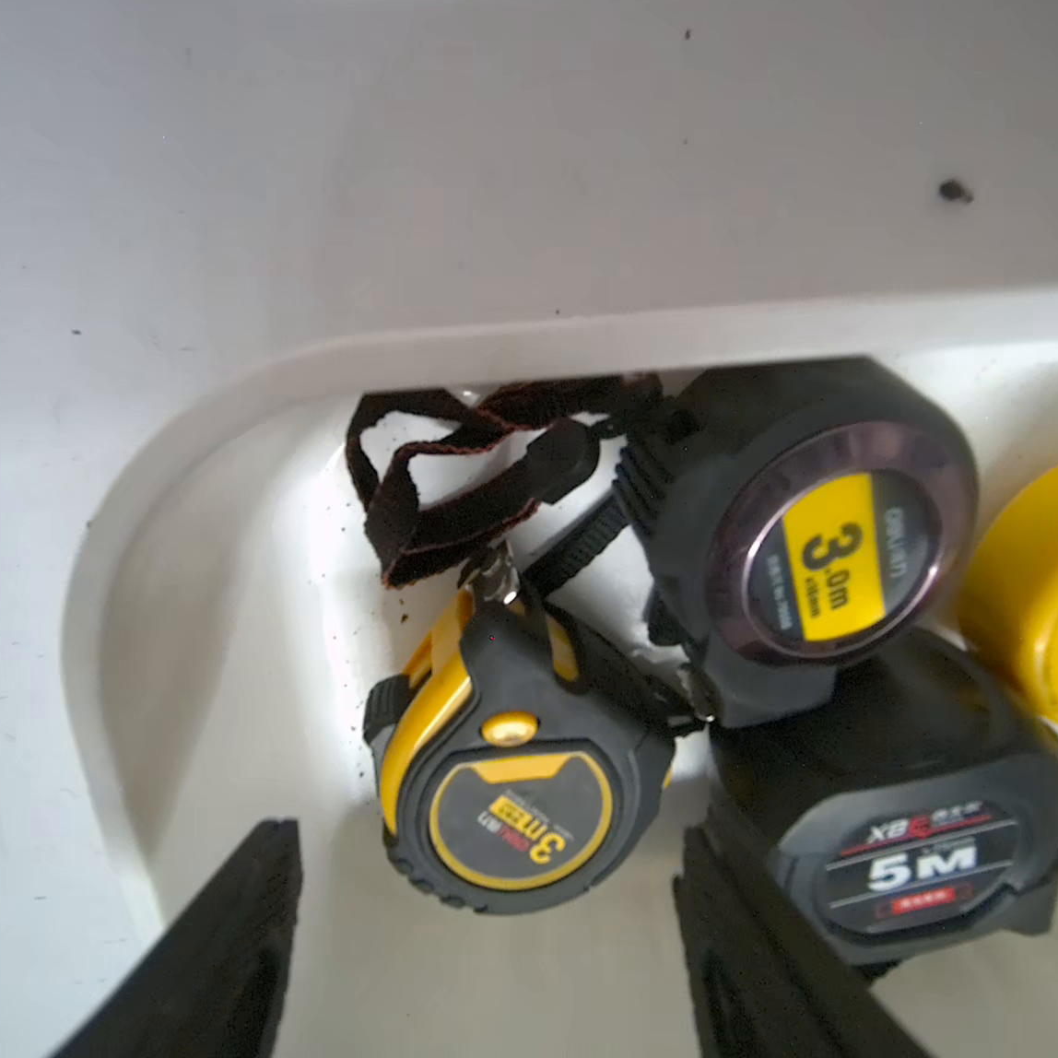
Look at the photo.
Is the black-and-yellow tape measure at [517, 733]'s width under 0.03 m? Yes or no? No.
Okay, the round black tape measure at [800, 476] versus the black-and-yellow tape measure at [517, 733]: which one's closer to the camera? The round black tape measure.
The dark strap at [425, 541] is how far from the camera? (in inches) ~4.7 in.
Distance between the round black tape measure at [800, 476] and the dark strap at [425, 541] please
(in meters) ~0.066 m.
